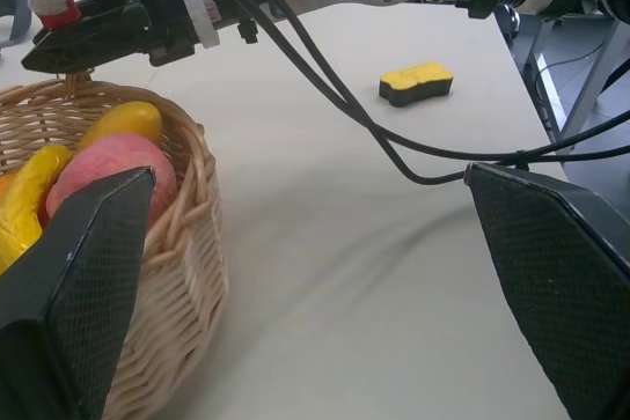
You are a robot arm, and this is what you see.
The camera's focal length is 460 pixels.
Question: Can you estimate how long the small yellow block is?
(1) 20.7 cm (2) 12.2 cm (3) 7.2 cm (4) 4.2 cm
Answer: 3

